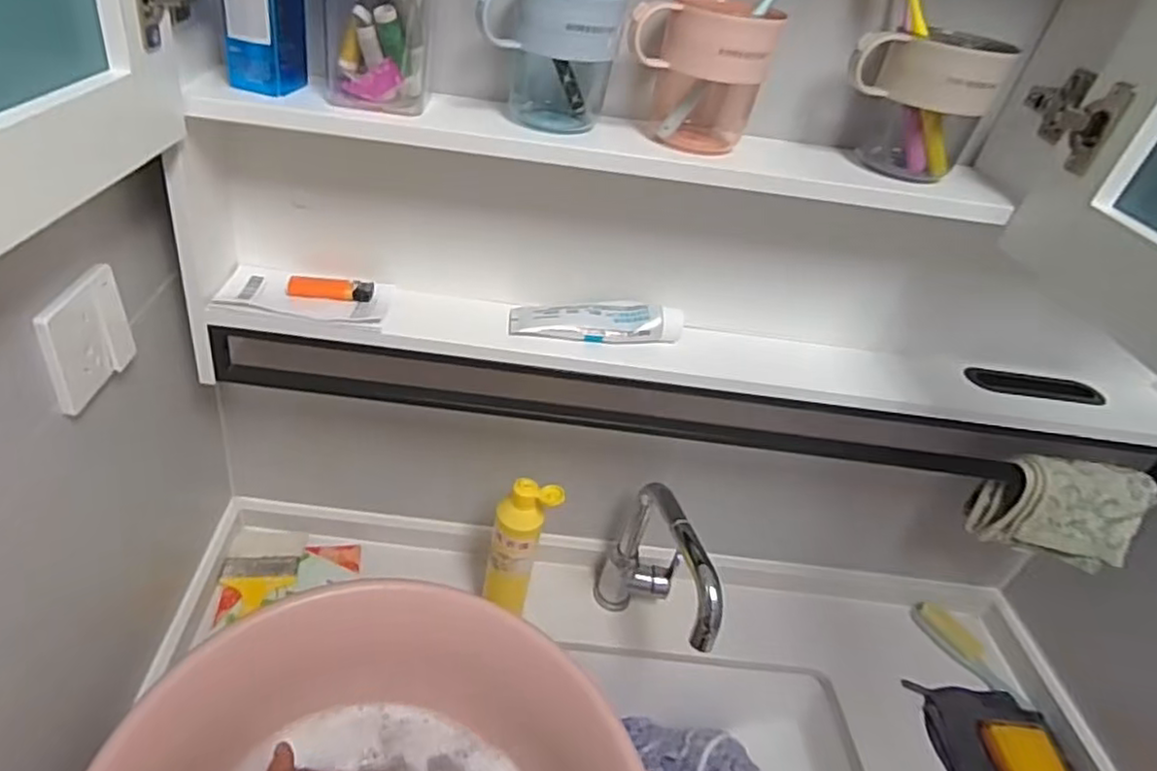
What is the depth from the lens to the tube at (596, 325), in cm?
65.9
